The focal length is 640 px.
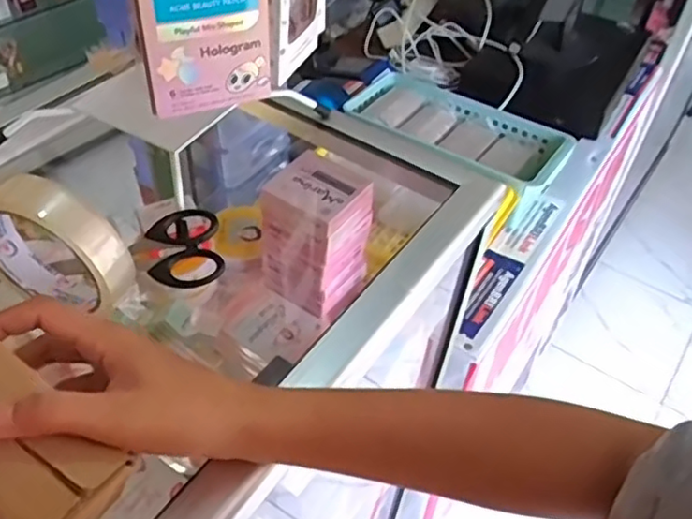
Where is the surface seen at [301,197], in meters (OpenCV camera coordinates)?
(-0.040, -0.055, 0.571)

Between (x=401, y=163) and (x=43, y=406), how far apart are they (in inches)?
13.75

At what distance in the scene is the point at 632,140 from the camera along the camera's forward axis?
1.183 meters

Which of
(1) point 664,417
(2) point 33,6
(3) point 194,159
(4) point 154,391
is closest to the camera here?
(4) point 154,391

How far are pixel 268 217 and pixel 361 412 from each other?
1.004 ft

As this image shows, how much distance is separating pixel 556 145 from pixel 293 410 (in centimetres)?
65.7

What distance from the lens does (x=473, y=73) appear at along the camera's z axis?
107.9 centimetres

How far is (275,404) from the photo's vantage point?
0.322 metres

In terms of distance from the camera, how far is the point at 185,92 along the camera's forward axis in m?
0.407

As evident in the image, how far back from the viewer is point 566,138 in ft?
2.777

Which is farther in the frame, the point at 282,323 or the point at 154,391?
the point at 282,323

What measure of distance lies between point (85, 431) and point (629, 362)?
1.591 m

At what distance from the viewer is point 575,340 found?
1656 mm

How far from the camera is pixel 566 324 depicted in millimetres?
1685

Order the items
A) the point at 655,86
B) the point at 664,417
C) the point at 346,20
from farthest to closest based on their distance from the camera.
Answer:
1. the point at 346,20
2. the point at 664,417
3. the point at 655,86

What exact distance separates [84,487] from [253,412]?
0.266 ft

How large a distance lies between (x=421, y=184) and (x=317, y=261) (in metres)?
0.132

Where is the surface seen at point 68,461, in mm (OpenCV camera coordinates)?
(-120, 87, 275)

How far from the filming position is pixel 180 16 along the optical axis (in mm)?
376

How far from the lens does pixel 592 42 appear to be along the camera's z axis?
3.528ft

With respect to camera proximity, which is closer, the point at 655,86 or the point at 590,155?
the point at 590,155

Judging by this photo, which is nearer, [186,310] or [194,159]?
[186,310]

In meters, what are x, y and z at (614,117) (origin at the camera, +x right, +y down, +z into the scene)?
(0.417, -0.220, 1.001)
